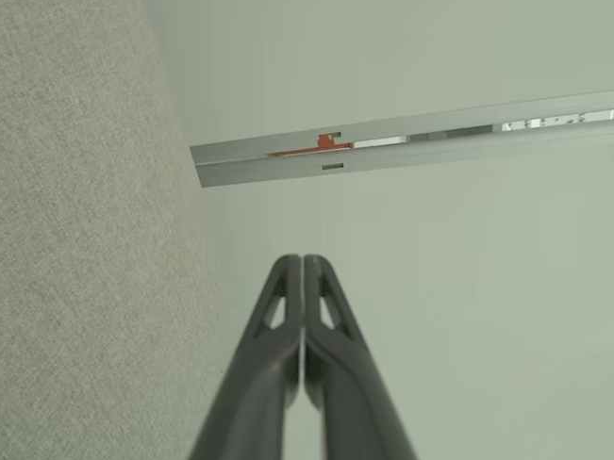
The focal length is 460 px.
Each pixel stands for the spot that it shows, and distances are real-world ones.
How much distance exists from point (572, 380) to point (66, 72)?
41.95 inches

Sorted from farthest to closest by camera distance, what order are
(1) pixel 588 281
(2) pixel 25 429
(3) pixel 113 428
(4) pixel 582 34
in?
(1) pixel 588 281 → (4) pixel 582 34 → (3) pixel 113 428 → (2) pixel 25 429

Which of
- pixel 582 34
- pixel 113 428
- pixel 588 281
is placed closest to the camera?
pixel 113 428

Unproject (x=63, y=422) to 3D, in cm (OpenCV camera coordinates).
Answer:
(-11.3, 9.0, 20.5)

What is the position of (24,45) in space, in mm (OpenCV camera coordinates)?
(-131, -87, 209)

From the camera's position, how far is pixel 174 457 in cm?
30.6

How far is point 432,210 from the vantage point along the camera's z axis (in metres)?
0.79

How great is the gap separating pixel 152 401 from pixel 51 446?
91 millimetres

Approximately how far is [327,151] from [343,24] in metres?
0.19

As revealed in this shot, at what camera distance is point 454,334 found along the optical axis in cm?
92.6

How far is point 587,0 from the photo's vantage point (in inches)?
24.34

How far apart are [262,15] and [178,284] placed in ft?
1.49

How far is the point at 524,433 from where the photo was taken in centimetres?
106.0

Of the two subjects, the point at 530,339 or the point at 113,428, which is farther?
the point at 530,339

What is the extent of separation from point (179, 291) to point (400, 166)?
19.63 inches

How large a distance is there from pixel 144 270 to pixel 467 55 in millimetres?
563

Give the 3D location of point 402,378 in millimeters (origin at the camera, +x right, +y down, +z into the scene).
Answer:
(209, 323, 999)

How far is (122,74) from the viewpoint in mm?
300

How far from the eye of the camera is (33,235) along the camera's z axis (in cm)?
20.0

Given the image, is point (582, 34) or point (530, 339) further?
point (530, 339)

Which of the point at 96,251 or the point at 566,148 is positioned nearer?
the point at 96,251

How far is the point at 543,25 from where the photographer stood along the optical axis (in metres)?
0.64

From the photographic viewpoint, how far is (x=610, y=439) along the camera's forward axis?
103.9 cm
